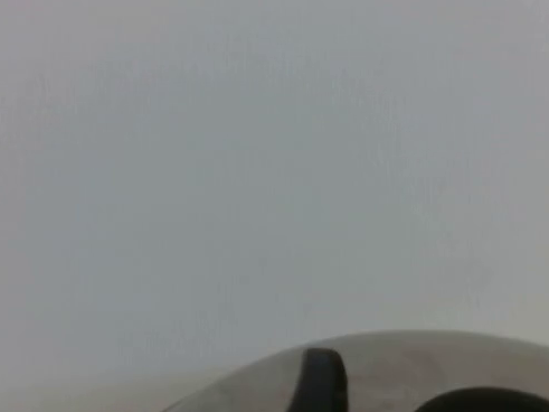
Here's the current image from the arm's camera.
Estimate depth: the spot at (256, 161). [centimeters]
Roughly 31.9 cm

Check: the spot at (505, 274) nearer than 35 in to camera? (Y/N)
Y

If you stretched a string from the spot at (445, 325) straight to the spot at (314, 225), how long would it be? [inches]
Roughly 3.8 in

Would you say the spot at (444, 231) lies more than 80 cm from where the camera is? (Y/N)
N

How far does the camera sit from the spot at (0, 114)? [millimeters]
Roughly 306 mm

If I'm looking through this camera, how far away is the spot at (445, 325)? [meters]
Roughly 0.367 m

